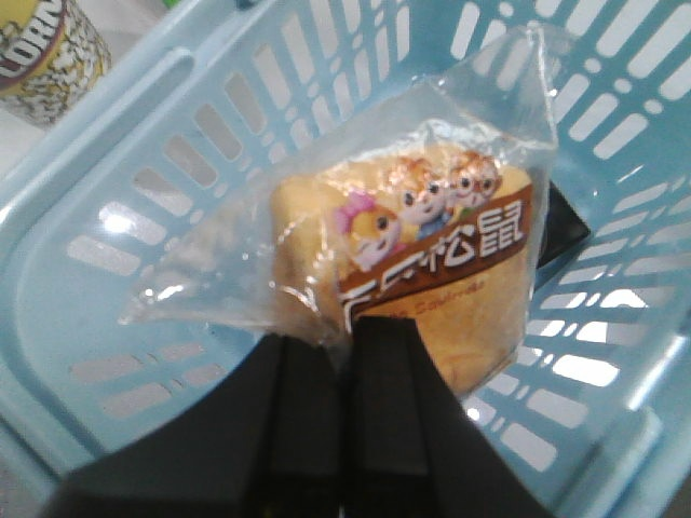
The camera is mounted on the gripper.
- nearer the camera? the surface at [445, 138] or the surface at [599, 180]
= surface at [445, 138]
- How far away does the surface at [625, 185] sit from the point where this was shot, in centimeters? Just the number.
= 32.4
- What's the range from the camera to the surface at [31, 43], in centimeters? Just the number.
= 31.6
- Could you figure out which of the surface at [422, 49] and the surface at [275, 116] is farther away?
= surface at [422, 49]
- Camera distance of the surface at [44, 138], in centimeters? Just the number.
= 19.2
